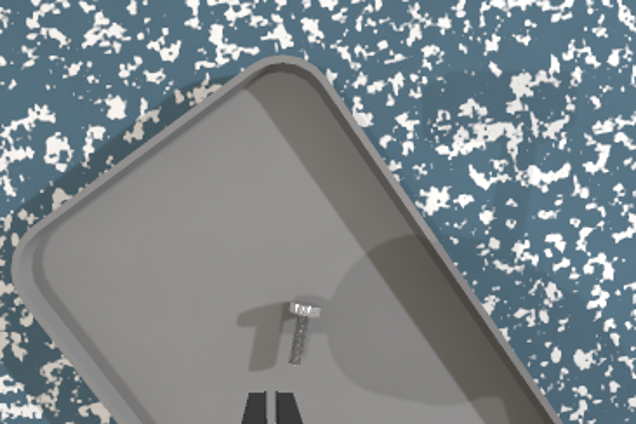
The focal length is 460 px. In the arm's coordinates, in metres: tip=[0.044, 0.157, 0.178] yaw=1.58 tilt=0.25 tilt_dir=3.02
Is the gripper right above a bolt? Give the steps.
Bolt: at (301, 327)
Spot straight below the gripper: (261, 334)
Gap right in the image ≈ 0.018 m
Gap up in the image ≈ 0.005 m
Image right, in the arm's axes = (cos(yaw), sin(yaw)) = (cos(1.58), sin(1.58)) = (-0.009, 1.000)
Image up, in the arm's axes = (-sin(yaw), cos(yaw)) = (-1.000, -0.009)
Move = gap right * image right + gap up * image up = 0.018 * (-0.009, 1.000) + 0.005 * (-1.000, -0.009) = (-0.005, 0.018) m
New position = tip + move = (0.044, 0.157) + (-0.005, 0.018) = (0.039, 0.175) m
Distance to move = sqrt((-0.005)^2 + 0.018^2) = 0.019 m
Lined up (within 0.02 m)? 0.019 < 0.02, so yes
